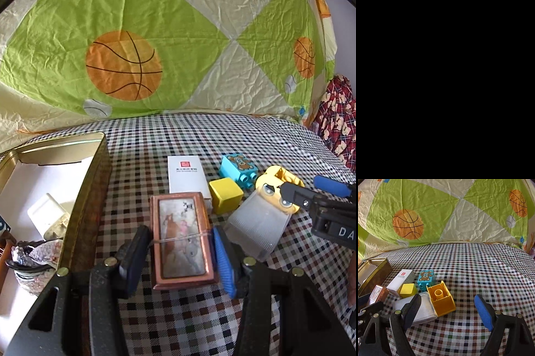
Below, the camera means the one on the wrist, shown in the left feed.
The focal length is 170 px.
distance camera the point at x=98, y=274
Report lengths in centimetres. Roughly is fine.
6 centimetres

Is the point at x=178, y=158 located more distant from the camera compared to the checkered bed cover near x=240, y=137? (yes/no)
no

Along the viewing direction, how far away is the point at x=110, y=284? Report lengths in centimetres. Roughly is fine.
6 centimetres

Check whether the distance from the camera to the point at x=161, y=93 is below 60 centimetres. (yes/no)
yes

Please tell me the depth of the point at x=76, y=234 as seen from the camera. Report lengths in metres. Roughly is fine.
0.10 metres

